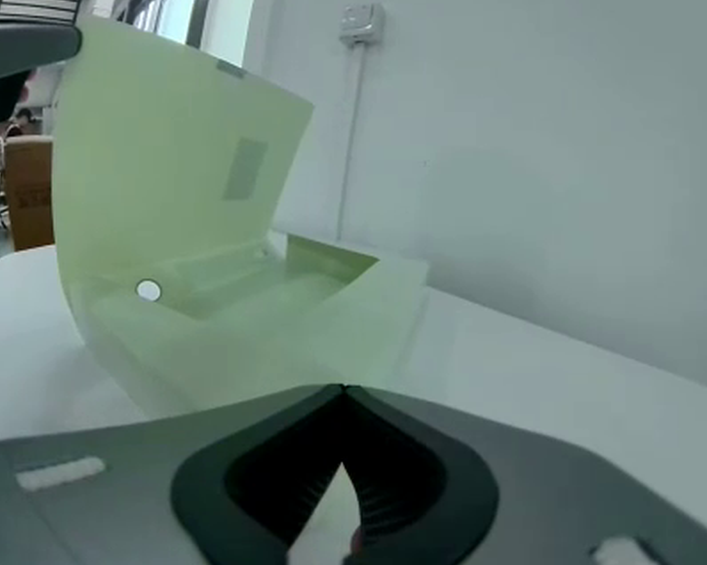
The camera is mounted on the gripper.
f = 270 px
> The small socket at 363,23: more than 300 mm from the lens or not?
yes
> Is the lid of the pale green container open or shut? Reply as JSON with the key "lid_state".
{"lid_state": "open"}
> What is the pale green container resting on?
A white tabletop
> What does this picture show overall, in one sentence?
A gripper faces a pale green box-like container with its flap raised, on a white surface beside a plain white wall.
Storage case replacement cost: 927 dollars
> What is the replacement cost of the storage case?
927 dollars
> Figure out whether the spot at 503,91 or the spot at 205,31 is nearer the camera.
the spot at 503,91
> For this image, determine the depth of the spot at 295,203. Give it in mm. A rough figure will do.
626 mm
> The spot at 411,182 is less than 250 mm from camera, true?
no
